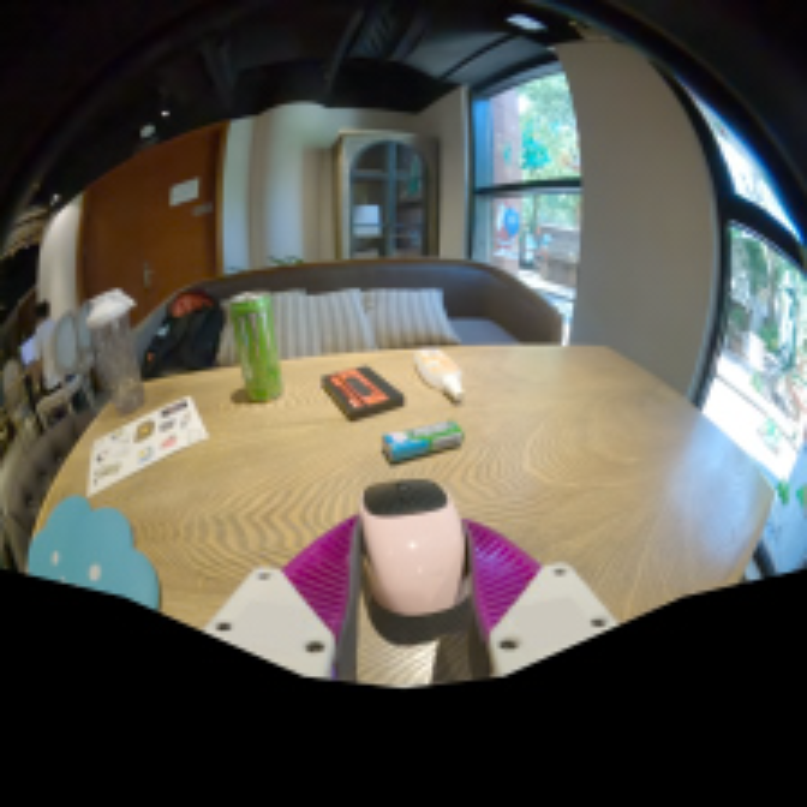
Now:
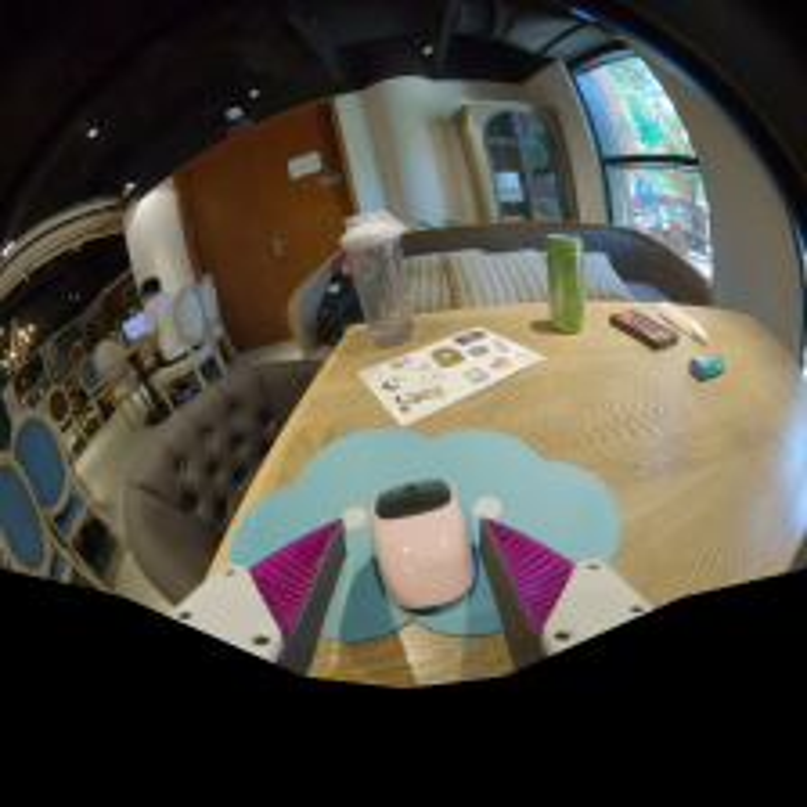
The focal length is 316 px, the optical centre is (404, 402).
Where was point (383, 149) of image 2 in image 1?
[256, 179]
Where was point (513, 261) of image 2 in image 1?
[328, 302]
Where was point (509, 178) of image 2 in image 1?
[369, 211]
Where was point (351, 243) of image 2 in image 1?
[91, 323]
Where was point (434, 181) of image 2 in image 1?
[296, 214]
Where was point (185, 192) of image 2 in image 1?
[87, 210]
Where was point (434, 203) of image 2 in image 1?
[291, 237]
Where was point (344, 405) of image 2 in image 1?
[77, 470]
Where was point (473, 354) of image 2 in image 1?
[161, 429]
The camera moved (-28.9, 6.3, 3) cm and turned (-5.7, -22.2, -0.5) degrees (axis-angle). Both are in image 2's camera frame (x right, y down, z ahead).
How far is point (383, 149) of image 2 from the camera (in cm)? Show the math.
Same point in image 1: (256, 179)
Lens distortion: too large to triangulate
Estimated depth ≈ 210.2 cm
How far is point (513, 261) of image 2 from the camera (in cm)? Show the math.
Same point in image 1: (328, 302)
Lens distortion: too large to triangulate
Estimated depth ≈ 117.4 cm
